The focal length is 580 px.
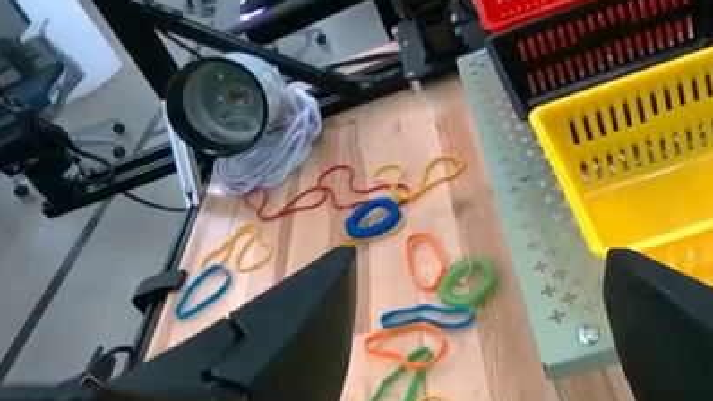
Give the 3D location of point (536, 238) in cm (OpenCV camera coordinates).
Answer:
(9.5, 2.0, 29.7)

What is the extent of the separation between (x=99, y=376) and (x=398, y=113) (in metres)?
0.441

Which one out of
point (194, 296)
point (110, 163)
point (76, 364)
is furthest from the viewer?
point (76, 364)

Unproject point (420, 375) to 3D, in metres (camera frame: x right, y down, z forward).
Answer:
(0.049, 0.129, 0.435)

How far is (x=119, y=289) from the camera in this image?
2457 mm

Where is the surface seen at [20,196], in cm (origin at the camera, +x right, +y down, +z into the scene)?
(-190.8, -3.4, 359.5)

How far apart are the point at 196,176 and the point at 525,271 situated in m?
0.600

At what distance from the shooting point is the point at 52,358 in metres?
2.281

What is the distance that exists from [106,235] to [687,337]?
10.022ft

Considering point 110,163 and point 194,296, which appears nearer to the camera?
point 194,296

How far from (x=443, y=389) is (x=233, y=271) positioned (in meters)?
0.298

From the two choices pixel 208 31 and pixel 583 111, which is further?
pixel 208 31

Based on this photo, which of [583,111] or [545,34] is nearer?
[583,111]

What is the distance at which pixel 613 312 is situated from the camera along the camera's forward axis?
9.7cm

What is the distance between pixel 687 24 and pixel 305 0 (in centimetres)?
87.6

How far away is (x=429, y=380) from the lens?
0.428 m

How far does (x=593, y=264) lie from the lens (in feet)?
0.880

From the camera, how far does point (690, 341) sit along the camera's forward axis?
0.073 m

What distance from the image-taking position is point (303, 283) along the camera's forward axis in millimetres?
89

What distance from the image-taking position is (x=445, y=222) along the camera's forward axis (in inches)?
21.77

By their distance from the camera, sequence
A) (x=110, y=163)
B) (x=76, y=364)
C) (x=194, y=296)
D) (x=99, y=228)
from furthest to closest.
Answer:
1. (x=99, y=228)
2. (x=76, y=364)
3. (x=110, y=163)
4. (x=194, y=296)

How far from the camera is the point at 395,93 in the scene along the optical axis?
2.638 ft

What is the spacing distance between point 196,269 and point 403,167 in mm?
254
